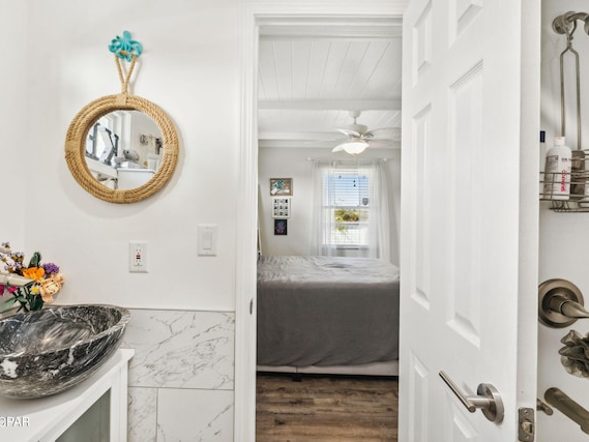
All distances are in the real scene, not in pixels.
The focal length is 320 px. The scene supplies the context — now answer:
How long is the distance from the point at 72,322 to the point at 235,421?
727 millimetres

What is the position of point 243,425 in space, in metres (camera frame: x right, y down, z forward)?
(-0.20, 0.82, 1.26)

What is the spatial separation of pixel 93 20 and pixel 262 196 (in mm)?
4147

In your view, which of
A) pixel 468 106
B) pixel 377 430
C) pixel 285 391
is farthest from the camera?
pixel 285 391

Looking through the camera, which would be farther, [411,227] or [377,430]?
[377,430]

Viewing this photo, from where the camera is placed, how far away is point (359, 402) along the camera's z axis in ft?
7.40

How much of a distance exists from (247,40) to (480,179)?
1034 millimetres

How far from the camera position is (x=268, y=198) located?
17.9 feet

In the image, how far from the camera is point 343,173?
544cm

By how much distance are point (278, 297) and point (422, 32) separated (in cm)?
205

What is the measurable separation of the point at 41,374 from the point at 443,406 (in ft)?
3.49

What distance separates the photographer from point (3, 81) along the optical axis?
3.91 feet

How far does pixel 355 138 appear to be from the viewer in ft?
11.7

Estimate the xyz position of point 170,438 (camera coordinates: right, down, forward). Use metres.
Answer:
(-0.50, 0.87, 1.26)

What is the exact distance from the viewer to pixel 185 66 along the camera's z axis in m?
1.28

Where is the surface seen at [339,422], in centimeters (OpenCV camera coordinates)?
(28, 128, 201)

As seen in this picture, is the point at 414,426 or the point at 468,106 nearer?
the point at 468,106

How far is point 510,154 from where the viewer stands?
0.61 meters

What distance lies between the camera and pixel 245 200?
1280mm

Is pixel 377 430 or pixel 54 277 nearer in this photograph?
pixel 54 277

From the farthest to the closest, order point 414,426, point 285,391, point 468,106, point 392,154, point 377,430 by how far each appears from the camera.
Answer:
point 392,154, point 285,391, point 377,430, point 414,426, point 468,106

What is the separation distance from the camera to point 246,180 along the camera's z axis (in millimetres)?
1283

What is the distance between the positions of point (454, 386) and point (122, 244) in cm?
125
